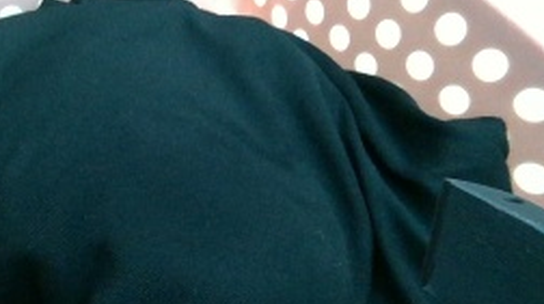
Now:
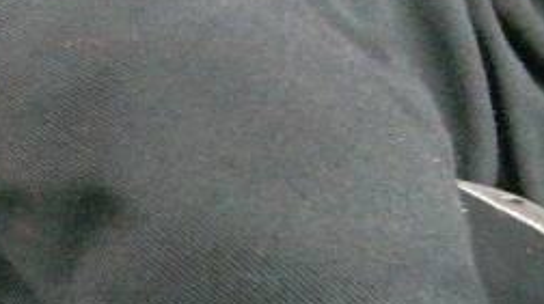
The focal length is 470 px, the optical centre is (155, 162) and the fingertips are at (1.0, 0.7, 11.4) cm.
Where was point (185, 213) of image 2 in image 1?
[153, 268]
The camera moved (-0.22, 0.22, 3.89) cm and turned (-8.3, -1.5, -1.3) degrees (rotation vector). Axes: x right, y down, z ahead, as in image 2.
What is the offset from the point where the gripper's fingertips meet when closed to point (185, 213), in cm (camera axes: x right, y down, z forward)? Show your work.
In image 1: (153, 268)
Lens distortion: small
Without the rotation = (153, 268) rotated by (8.3, 1.5, 1.3) degrees = (164, 198)
Parallax in x = 164 - 185 = -21 px
Pixels from centre = 164 - 155 = 9 px
Depth = (focal length * move right - pixels from centre * move ahead) / parallax = (470 * (-0.22) - 9 * 3.89) / (-21) = (-103.4 - 35.01) / (-21) = -138.41 / (-21) = 6.6 cm
Right of the camera = (x - centre x) * depth / focal length = (185 - 155) * 6.6 / 470 = 0.4 cm
Down from the camera = (y - centre y) * depth / focal length = (213 - 162) * 6.6 / 470 = 0.7 cm
From the fingertips = (right, down, depth) - fingertips = (0.4, 0.7, 6.6) - (1.0, 0.7, 11.4) = (-0.6, 0.0, -4.8) cm
Between the fingers? maybe
